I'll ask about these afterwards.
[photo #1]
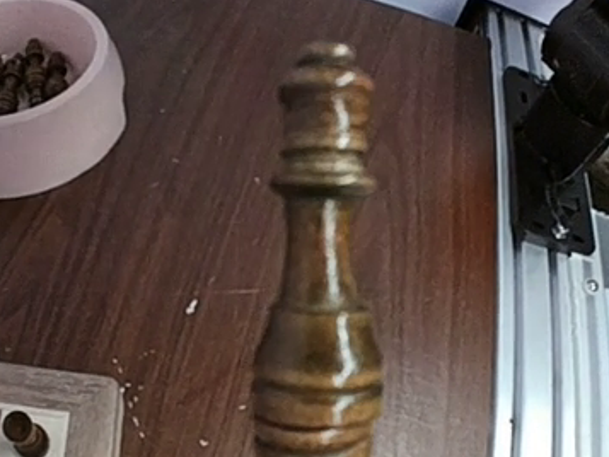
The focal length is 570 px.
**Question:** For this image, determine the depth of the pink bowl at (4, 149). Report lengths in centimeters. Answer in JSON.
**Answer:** {"result_cm": 30.3}

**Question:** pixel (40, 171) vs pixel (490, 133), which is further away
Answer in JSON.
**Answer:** {"result": "pixel (490, 133)"}

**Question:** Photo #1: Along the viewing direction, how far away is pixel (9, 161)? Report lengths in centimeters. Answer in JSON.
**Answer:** {"result_cm": 30.9}

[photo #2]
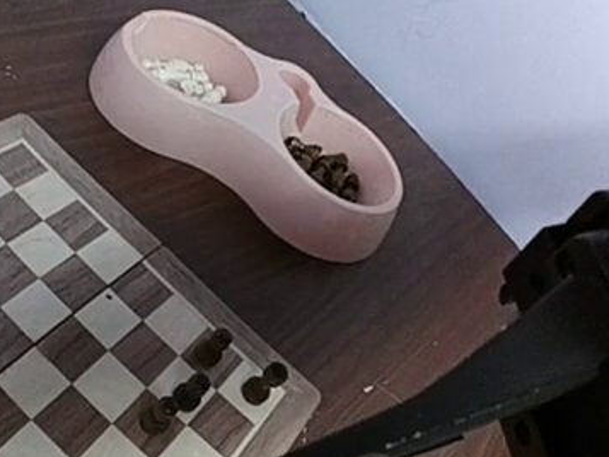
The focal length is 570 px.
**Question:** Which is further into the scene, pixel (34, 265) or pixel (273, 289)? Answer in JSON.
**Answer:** {"result": "pixel (273, 289)"}

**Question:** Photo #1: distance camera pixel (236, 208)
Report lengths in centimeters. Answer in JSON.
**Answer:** {"result_cm": 35.7}

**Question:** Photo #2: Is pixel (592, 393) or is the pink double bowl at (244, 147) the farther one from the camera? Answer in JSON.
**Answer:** {"result": "pink double bowl at (244, 147)"}

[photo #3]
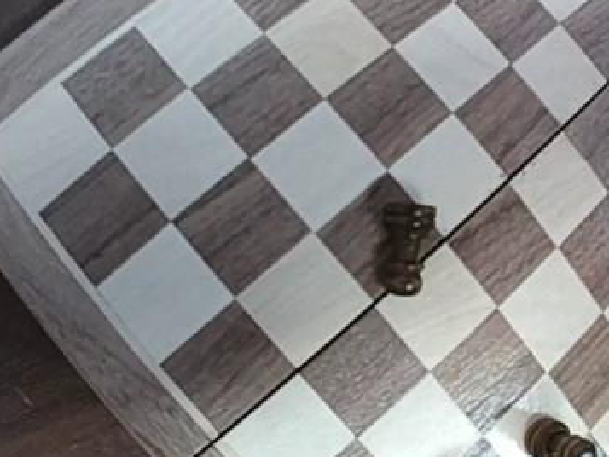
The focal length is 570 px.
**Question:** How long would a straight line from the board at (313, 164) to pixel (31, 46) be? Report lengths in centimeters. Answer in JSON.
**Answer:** {"result_cm": 10.3}

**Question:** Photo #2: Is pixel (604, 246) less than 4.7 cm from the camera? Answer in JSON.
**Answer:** {"result": false}

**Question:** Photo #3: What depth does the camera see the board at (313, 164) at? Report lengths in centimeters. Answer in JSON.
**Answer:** {"result_cm": 17.7}

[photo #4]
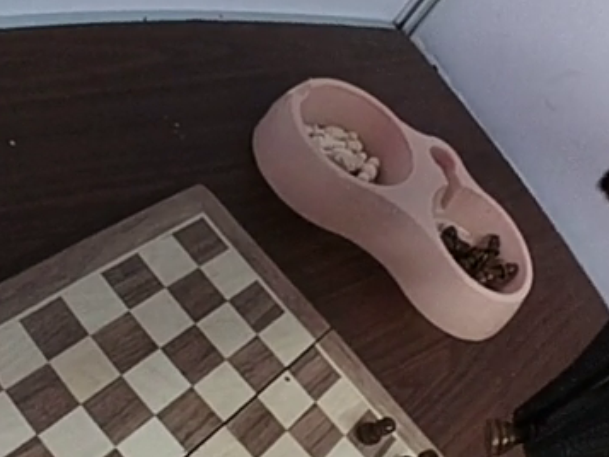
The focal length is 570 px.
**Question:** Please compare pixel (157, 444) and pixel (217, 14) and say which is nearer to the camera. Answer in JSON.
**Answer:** {"result": "pixel (157, 444)"}

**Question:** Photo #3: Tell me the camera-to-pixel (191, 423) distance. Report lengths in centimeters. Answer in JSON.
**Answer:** {"result_cm": 16.4}

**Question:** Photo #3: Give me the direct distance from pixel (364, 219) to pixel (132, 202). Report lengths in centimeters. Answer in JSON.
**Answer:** {"result_cm": 7.1}

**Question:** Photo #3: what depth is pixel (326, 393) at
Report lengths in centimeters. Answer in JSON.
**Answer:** {"result_cm": 16.9}

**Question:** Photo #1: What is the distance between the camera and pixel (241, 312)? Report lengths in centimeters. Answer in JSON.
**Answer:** {"result_cm": 31.7}

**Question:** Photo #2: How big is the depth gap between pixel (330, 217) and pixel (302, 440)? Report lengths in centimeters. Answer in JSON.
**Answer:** {"result_cm": 10.1}

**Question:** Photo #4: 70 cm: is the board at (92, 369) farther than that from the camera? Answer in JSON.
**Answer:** {"result": false}

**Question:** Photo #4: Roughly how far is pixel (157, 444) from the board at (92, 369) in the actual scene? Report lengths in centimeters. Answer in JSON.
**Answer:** {"result_cm": 5.6}

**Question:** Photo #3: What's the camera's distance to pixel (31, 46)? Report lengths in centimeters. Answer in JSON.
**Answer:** {"result_cm": 17.2}

